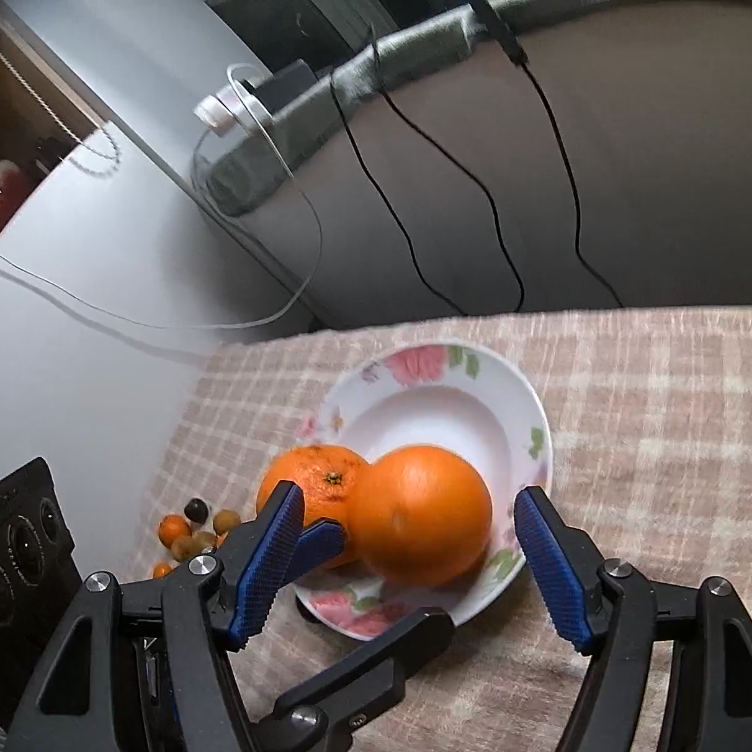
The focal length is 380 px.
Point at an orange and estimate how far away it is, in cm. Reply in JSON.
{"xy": [420, 505], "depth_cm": 14.2}
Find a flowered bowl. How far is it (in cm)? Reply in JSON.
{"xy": [455, 396], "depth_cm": 22.8}
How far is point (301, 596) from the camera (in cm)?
19.0
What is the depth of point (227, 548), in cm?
8.0
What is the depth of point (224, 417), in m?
0.412
